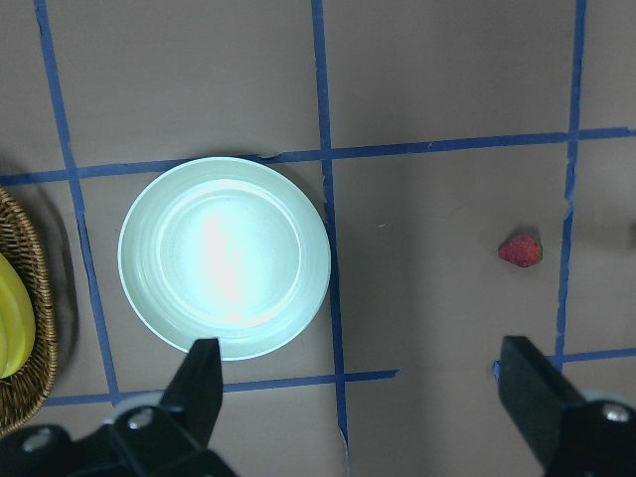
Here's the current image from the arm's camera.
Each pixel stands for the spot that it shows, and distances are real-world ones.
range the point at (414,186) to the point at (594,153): 0.179 metres
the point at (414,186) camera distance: 0.451 metres
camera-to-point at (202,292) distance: 0.459 metres
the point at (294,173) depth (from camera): 0.442 metres
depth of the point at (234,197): 0.438 metres
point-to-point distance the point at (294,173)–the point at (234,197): 0.061 metres
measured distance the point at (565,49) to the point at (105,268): 0.484 metres
